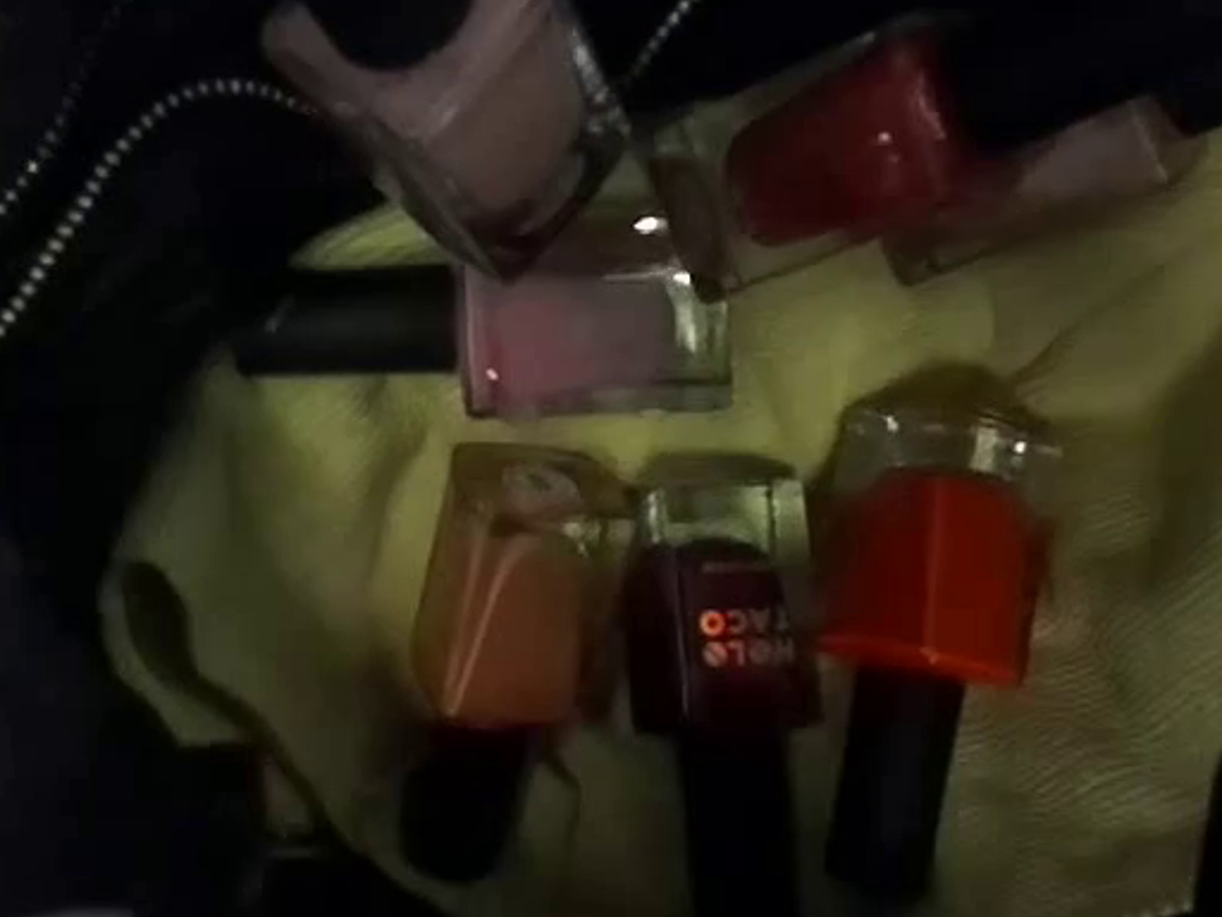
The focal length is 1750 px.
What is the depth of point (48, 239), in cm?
21.6
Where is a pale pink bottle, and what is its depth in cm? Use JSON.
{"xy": [428, 41], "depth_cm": 18.9}
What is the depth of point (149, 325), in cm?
24.3
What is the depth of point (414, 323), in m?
0.275
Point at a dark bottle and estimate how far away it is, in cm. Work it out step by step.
Position in the image: (714, 614)
Edges: (633, 716), (817, 703)
Apparent span = sqrt((817 - 633)^2 + (716 - 703)^2) = 184 px
Physical span ≈ 3.3 cm
Distance = focal length * physical span / apparent span = 1750 * 3.3 / 184 = 31.4 cm
